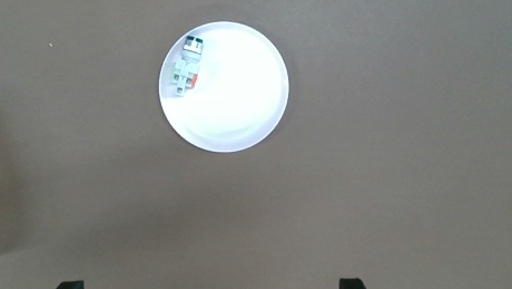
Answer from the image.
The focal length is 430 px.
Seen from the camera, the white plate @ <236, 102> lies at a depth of 24.7 in.
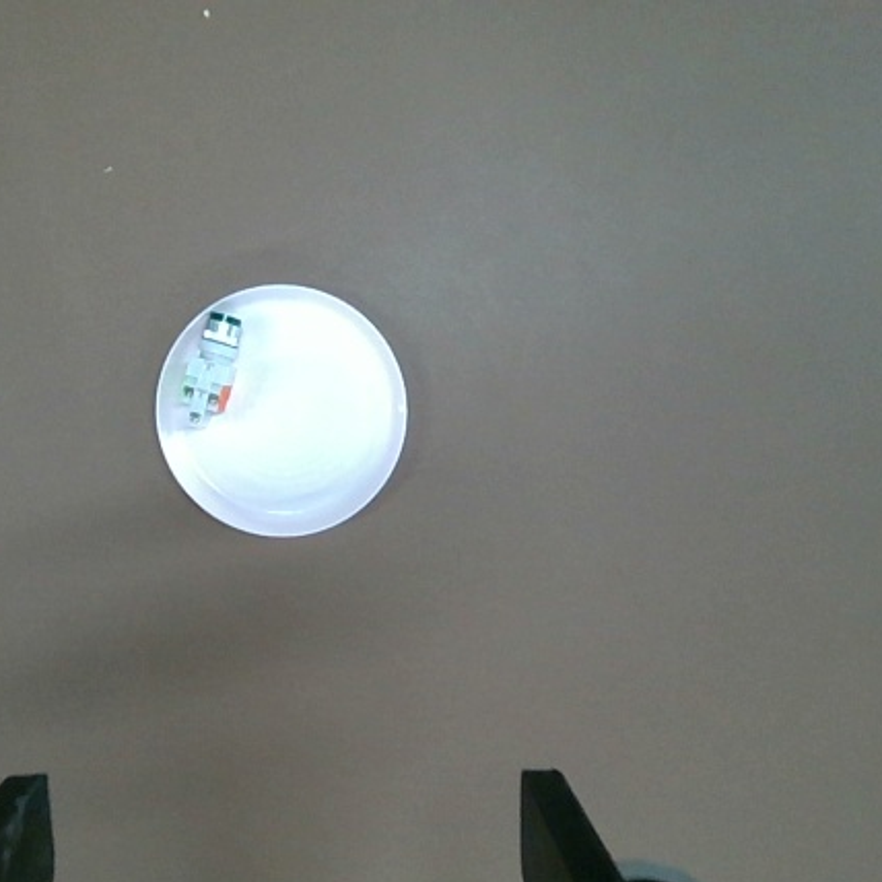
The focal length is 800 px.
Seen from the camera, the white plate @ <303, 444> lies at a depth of 23.6 in.
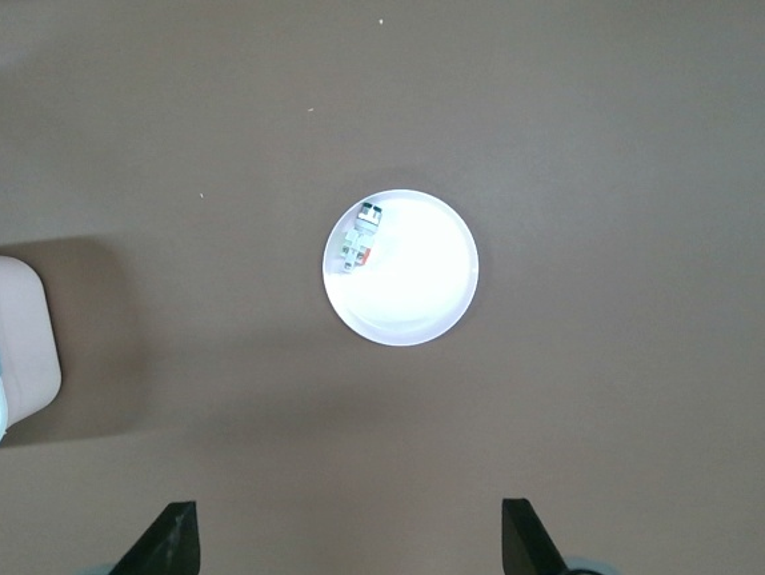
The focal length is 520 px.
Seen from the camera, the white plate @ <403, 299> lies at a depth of 24.7 in.
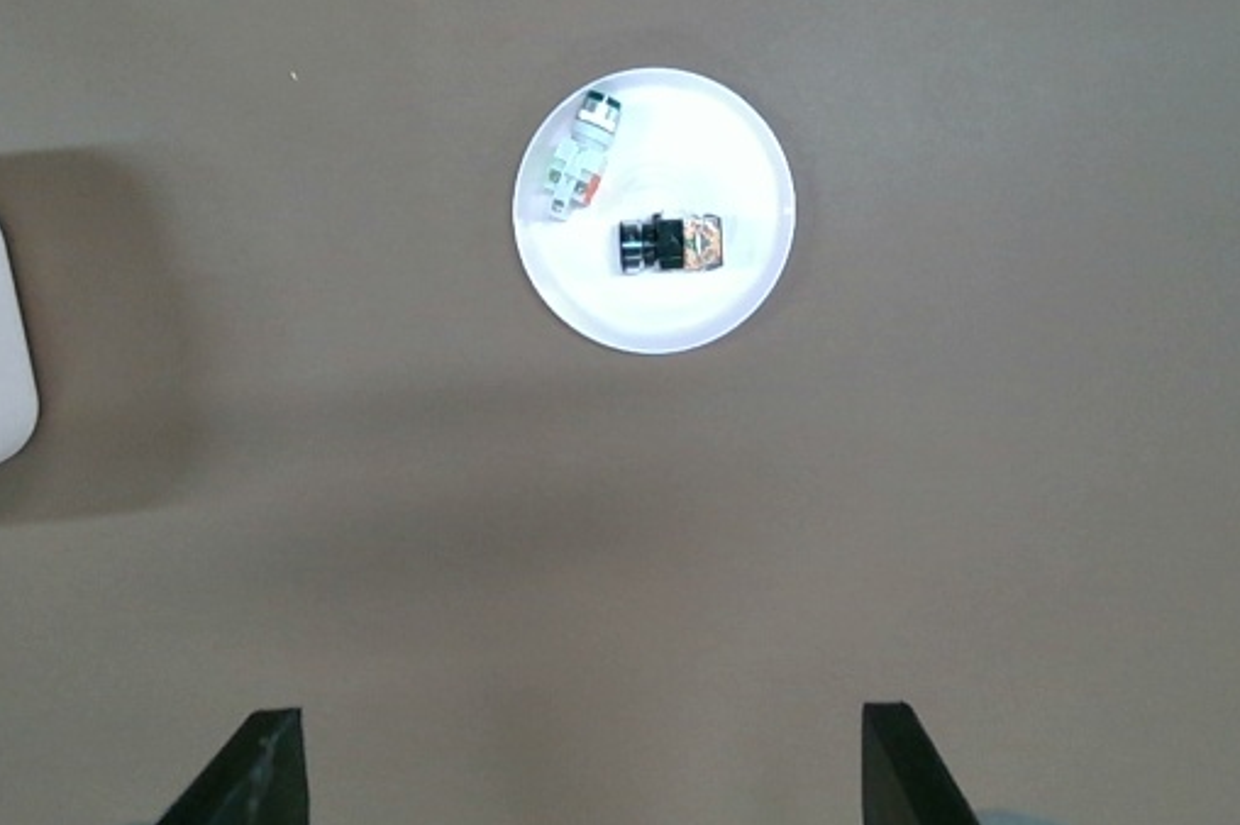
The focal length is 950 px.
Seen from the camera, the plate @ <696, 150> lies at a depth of 24.5 in.
